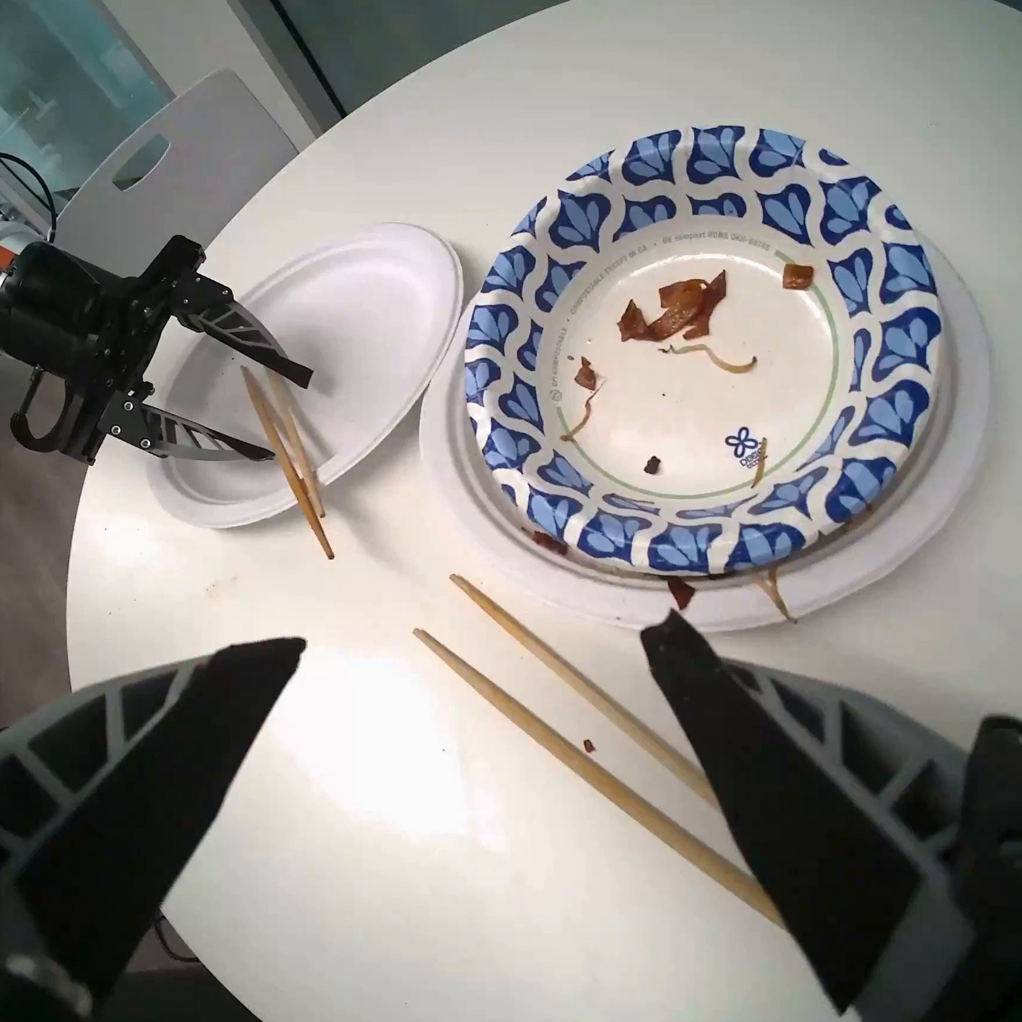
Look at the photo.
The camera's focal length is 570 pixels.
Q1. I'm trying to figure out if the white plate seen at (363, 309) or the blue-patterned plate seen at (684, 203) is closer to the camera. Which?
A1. The blue-patterned plate.

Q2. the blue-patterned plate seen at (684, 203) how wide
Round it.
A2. Just about 0.18 metres.

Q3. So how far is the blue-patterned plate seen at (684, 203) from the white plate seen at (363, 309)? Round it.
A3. Somewhere around 0.24 metres.

